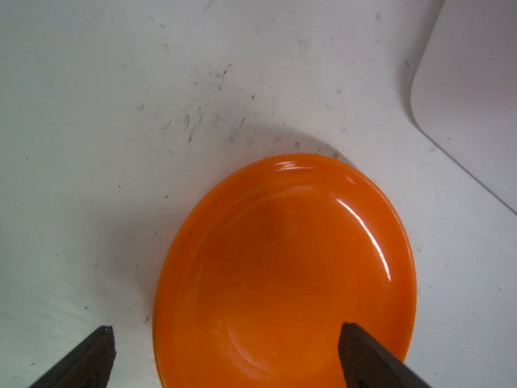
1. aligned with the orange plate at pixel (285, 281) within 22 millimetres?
No.
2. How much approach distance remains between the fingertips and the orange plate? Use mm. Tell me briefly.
About 38 millimetres along the axis.
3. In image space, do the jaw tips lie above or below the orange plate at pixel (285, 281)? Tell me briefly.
In the photo, the jaw tips are below the orange plate at pixel (285, 281).
